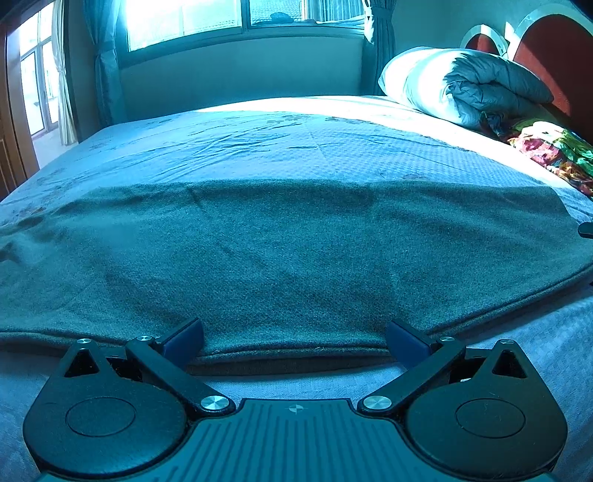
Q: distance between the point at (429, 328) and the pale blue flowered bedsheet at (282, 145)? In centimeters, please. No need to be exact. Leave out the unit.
37
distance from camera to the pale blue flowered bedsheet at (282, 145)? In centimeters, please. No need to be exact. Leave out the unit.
42
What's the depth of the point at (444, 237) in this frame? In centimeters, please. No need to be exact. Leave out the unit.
19
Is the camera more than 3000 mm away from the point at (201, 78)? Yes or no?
No.
